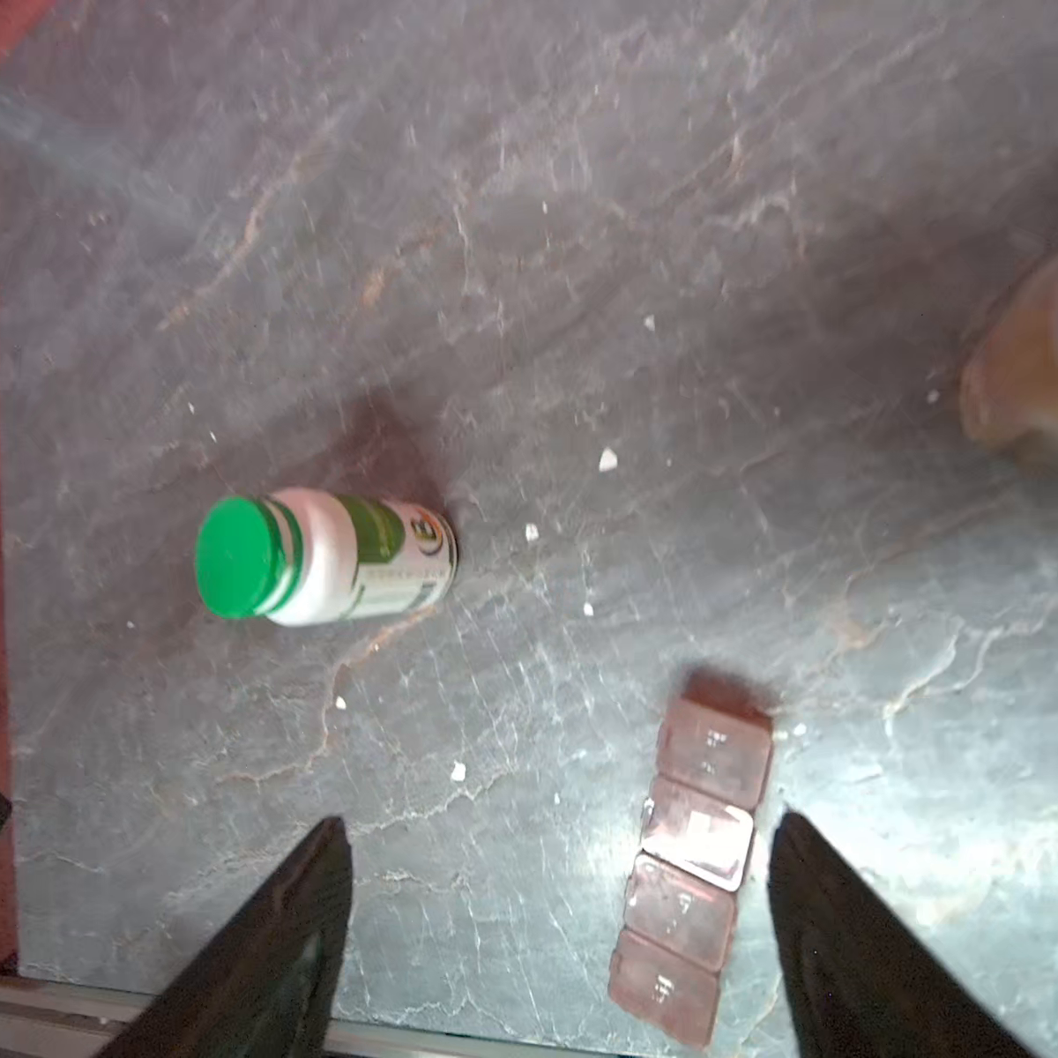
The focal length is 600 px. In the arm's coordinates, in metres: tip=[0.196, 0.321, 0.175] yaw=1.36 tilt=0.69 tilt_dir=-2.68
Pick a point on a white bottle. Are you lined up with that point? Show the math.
White bottle: pixel (308, 556)
Going straight down, the gripper lands at: (734, 669)
Error right in the image ≈ -0.131 m
Error up in the image ≈ 0.043 m
Image right, in the arm's axes = (cos(yaw), sin(yaw)) = (cos(1.36), sin(1.36)) = (0.209, 0.978)
Image up, in the arm's axes = (-sin(yaw), cos(yaw)) = (-0.978, 0.209)
Move = error right * image right + error up * image up = -0.131 * (0.209, 0.978) + 0.043 * (-0.978, 0.209) = (-0.069, -0.119) m
Goal = tip + move = (0.196, 0.321) + (-0.069, -0.119) = (0.127, 0.202) m
Length of the move = sqrt((-0.069)^2 + (-0.119)^2) = 0.138 m
Lined up (within 0.02 m)? 0.138 >= 0.02, so no
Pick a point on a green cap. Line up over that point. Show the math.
Green cap: pixel (242, 567)
Going straight down, the gripper lands at: (734, 669)
Error right in the image ≈ -0.146 m
Error up in the image ≈ 0.039 m
Image right, in the arm's axes = (cos(yaw), sin(yaw)) = (cos(1.36), sin(1.36)) = (0.209, 0.978)
Image up, in the arm's axes = (-sin(yaw), cos(yaw)) = (-0.978, 0.209)
Move = error right * image right + error up * image up = -0.146 * (0.209, 0.978) + 0.039 * (-0.978, 0.209) = (-0.069, -0.135) m
Goal = tip + move = (0.196, 0.321) + (-0.069, -0.135) = (0.127, 0.186) m
Length of the move = sqrt((-0.069)^2 + (-0.135)^2) = 0.152 m
Lined up before the move (within 0.02 m)? 0.152 >= 0.02, so no
